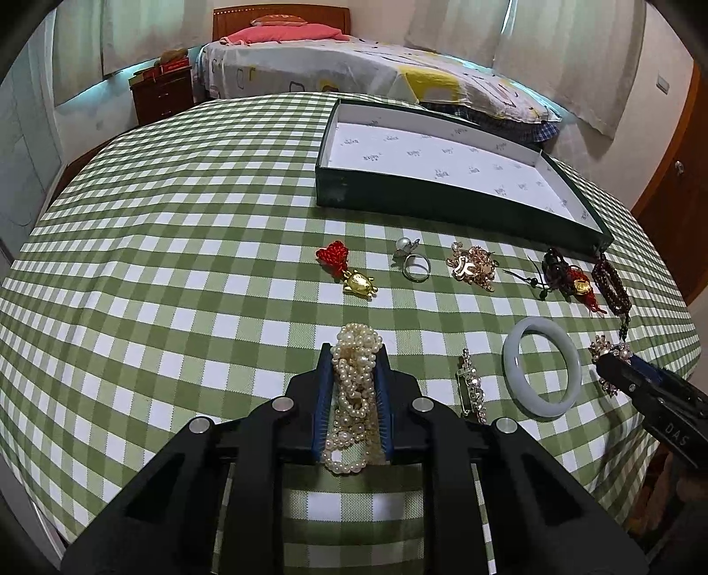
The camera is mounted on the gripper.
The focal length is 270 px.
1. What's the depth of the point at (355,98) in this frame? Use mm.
Somewhere near 419 millimetres.
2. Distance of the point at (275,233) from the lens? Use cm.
Approximately 18.6 centimetres.
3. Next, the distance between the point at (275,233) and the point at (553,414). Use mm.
About 220 millimetres, straight-line.
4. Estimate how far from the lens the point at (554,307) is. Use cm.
About 17.6 centimetres from the camera.
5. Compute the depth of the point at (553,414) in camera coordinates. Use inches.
4.6 inches.
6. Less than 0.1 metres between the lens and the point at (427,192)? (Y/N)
N
